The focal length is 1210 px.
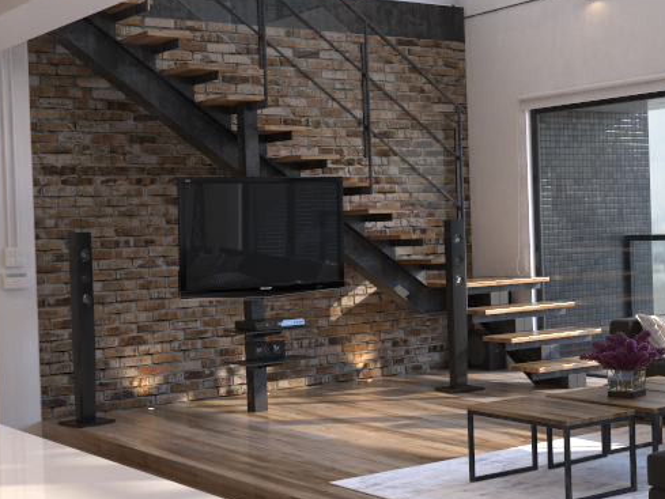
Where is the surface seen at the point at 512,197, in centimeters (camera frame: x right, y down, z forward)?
(142, -41, 947)

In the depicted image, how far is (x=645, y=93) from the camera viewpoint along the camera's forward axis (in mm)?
8350

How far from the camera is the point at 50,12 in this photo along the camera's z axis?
5667 mm

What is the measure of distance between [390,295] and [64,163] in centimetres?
254

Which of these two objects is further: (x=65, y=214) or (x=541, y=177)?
(x=541, y=177)

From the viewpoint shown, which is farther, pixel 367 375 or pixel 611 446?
pixel 367 375

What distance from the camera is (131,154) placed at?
27.0 feet

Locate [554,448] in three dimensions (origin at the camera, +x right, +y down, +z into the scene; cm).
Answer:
(114, 102, 616)

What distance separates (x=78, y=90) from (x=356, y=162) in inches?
89.1

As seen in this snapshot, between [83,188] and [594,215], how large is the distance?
3.66m

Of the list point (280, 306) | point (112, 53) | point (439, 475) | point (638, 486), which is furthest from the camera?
point (280, 306)

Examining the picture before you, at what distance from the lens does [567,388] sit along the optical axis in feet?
27.2

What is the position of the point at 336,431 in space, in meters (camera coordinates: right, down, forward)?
(0.03, 1.05, 6.98)

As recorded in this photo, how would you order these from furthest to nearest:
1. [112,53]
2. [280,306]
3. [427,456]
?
[280,306] > [112,53] > [427,456]

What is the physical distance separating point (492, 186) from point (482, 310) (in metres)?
1.51

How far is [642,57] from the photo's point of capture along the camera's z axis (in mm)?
8291

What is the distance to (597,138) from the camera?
28.8ft

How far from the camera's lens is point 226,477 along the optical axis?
5.85 m

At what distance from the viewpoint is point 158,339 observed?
8.34 metres

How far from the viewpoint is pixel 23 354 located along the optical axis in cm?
782

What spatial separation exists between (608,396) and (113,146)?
4.06 metres

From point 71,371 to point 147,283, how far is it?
78 centimetres

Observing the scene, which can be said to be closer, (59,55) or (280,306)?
(59,55)
